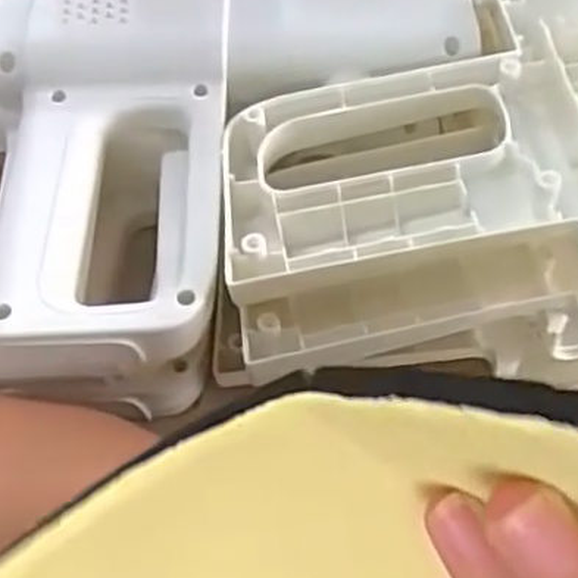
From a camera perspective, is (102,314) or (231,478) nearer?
(231,478)

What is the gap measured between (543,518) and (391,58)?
0.815 ft

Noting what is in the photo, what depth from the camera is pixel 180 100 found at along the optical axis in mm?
336

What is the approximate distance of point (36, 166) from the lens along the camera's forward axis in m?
0.328

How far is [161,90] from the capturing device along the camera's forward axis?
0.333 metres

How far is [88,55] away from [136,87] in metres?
0.024

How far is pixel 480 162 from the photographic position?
0.982 feet

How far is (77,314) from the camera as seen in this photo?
0.914 ft

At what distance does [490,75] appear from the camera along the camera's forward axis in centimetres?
32.6

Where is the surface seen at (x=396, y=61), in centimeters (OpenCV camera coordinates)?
(4.5, -9.5, 34.5)

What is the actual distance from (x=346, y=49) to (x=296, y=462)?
0.779ft

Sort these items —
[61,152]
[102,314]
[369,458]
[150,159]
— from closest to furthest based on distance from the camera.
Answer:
[369,458]
[102,314]
[61,152]
[150,159]

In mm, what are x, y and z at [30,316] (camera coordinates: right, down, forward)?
(-87, 9, 276)

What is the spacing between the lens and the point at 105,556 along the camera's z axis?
0.547 feet

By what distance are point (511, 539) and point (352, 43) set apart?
255 mm

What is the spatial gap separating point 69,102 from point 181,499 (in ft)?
0.719

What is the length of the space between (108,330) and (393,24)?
0.179 m

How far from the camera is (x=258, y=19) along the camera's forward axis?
345 mm

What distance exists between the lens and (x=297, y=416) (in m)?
0.143

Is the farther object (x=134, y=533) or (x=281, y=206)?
(x=281, y=206)

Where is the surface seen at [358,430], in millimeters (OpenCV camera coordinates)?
(12, 24, 143)

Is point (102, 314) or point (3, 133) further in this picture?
point (3, 133)

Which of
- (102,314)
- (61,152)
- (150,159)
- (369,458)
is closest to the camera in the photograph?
(369,458)
